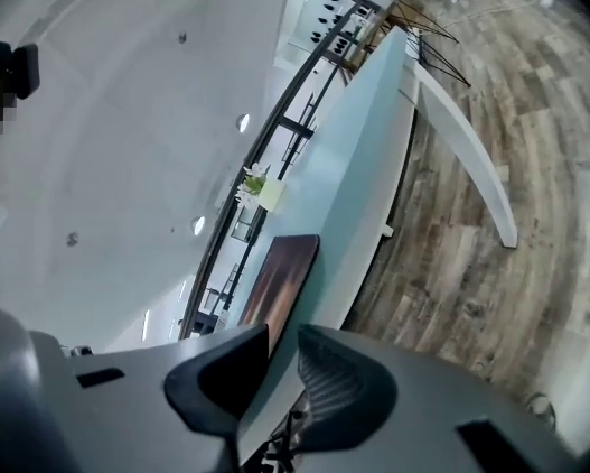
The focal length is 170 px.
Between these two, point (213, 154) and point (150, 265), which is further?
point (213, 154)

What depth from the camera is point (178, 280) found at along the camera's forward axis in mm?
4367

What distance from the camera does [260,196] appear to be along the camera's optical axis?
0.61m

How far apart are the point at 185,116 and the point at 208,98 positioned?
2.976 feet

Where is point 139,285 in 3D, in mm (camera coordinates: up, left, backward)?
(-1029, 3323, -2696)

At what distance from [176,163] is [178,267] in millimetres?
3182

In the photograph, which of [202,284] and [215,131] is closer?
[202,284]

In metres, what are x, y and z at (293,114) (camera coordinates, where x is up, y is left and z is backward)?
(3.876, -0.014, -4.757)

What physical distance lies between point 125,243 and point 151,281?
1126mm

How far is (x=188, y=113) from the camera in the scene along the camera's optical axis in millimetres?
3048

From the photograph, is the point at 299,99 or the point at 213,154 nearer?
the point at 299,99

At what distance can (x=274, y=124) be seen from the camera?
95.0 centimetres

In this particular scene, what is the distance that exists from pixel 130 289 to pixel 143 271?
2.512ft

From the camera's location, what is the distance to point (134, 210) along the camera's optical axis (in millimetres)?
2673

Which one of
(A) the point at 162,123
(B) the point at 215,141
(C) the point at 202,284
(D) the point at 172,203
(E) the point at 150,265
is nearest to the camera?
(C) the point at 202,284

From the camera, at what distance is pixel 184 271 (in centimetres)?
485.6

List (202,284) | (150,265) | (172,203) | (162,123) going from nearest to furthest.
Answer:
(202,284), (162,123), (150,265), (172,203)

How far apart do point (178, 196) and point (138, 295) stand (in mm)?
2913

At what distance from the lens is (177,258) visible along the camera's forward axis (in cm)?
480.3

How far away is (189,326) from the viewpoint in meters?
0.90

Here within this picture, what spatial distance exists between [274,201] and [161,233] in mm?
4879

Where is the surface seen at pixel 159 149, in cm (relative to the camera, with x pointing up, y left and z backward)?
(190.4, 285.9, -276.2)

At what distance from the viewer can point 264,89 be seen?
385.0 cm
